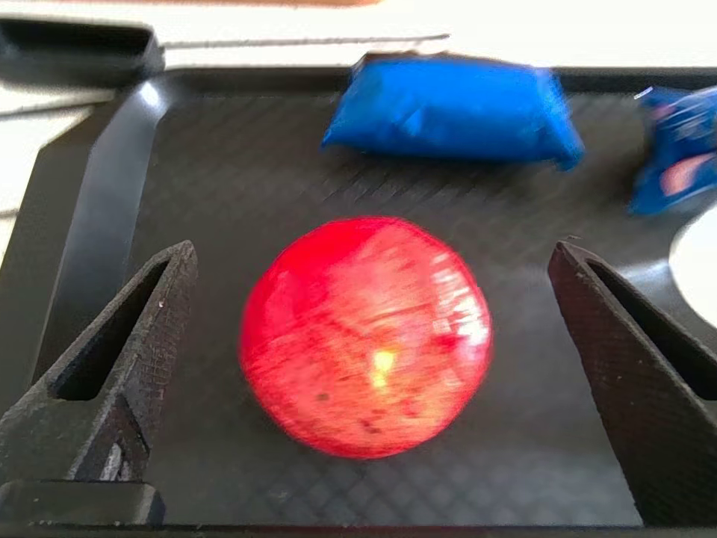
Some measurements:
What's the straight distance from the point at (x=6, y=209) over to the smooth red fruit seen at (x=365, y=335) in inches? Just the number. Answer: 9.0
